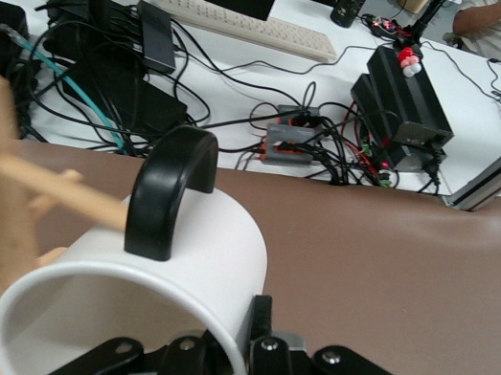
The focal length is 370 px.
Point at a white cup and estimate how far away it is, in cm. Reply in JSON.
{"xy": [103, 293], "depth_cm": 18.2}
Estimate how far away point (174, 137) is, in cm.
12.9
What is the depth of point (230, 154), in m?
0.644
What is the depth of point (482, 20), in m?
1.516
